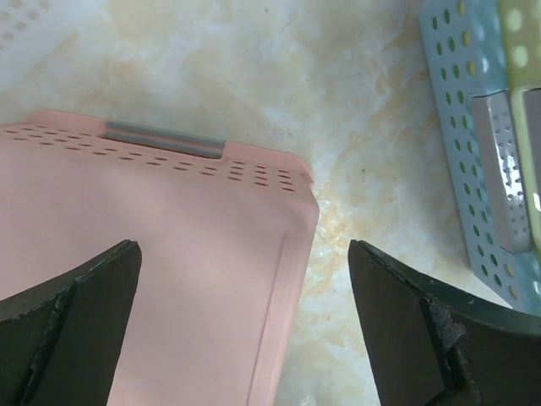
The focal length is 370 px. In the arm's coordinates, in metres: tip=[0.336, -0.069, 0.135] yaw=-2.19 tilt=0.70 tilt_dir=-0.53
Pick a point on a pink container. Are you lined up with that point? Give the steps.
Pink container: pixel (56, 190)
Going straight down, the gripper lands at: (246, 233)
Offset right in the image ~ -0.090 m
Offset up in the image ~ 0.021 m
Image right, in the arm's axes = (cos(yaw), sin(yaw)) = (cos(-2.19), sin(-2.19)) = (-0.580, -0.814)
Image up, in the arm's axes = (-sin(yaw), cos(yaw)) = (0.814, -0.580)
Move = offset right * image right + offset up * image up = -0.090 * (-0.580, -0.814) + 0.021 * (0.814, -0.580) = (0.069, 0.061) m
Target = tip + move = (0.336, -0.069) + (0.069, 0.061) = (0.405, -0.008) m
Length of the move = sqrt(0.069**2 + 0.061**2) = 0.092 m
Lined up (within 0.02 m)? 0.092 >= 0.02, so no
